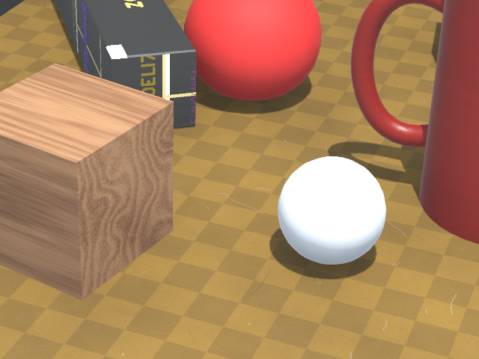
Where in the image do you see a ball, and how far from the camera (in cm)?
[331,210], 44.7 cm

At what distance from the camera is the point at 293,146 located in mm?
558

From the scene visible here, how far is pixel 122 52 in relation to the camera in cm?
54.6

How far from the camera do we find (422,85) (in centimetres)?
62.1

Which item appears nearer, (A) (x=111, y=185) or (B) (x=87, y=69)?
(A) (x=111, y=185)

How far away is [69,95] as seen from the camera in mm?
463

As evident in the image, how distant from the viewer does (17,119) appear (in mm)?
444

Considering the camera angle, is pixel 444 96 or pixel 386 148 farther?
pixel 386 148

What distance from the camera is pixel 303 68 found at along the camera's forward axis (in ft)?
1.89

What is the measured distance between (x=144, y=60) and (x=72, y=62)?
3.78 inches

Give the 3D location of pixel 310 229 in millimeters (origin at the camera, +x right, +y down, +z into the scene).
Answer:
(27, 19, 450)

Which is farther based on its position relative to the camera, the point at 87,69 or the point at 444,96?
the point at 87,69

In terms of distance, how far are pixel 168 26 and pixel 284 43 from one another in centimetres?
5.8

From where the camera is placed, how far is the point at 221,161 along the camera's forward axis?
1.781 feet

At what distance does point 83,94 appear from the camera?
0.46 m

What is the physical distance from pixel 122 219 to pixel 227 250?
0.05 m

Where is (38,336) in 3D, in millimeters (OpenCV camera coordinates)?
(-73, 57, 428)

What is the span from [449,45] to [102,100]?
0.14m
